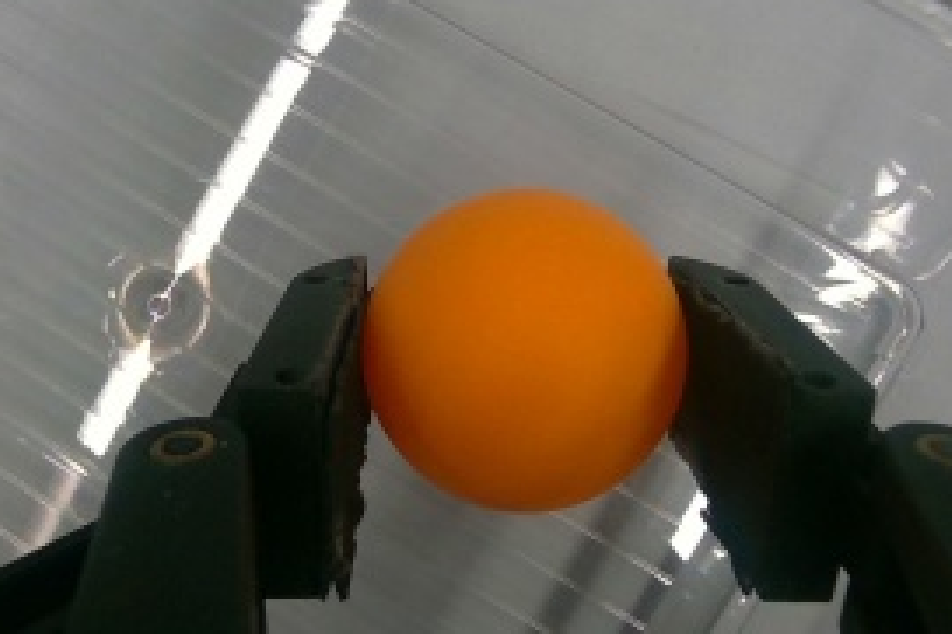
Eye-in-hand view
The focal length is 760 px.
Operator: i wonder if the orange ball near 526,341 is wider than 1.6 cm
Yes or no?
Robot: yes
